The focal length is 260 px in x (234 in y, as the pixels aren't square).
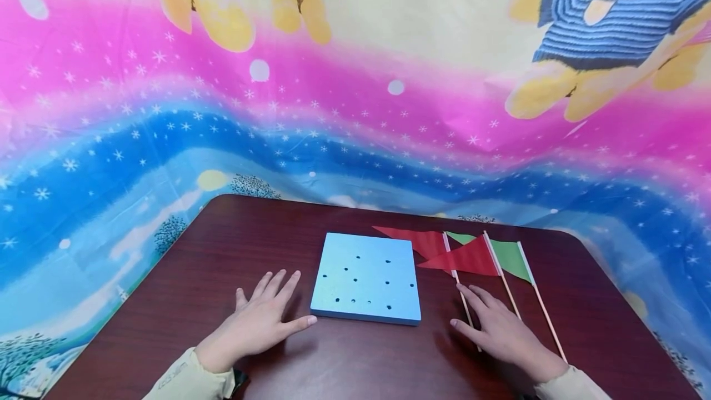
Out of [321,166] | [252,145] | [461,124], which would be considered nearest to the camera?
[461,124]

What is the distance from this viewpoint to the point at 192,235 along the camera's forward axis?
2.041 ft

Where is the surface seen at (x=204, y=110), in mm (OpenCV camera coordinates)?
(-313, -212, 555)

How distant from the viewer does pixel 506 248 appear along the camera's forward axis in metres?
0.653

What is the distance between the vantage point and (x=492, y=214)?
714 millimetres

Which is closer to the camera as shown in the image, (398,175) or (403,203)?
(398,175)

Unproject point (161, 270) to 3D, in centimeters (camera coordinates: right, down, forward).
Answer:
(-39.1, 16.1, 53.9)

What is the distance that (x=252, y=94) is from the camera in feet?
1.577

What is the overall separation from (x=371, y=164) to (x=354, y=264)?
25.8cm

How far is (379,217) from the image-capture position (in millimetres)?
725

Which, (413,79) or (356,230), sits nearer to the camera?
(413,79)

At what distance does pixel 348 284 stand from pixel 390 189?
0.289 metres

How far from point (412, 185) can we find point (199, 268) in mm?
517

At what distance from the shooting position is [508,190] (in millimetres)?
657

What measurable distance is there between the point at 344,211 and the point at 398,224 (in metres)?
0.152

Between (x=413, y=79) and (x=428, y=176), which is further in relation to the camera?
(x=428, y=176)

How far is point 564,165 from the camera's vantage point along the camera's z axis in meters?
0.587

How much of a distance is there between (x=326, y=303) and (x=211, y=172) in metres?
0.468

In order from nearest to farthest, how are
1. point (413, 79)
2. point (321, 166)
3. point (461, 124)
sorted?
1. point (413, 79)
2. point (461, 124)
3. point (321, 166)

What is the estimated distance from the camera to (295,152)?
0.599m

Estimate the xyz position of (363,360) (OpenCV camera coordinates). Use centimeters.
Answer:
(2.0, 29.7, 43.5)

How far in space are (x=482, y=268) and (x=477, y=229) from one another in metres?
0.142

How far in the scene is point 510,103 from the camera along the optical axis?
434 mm
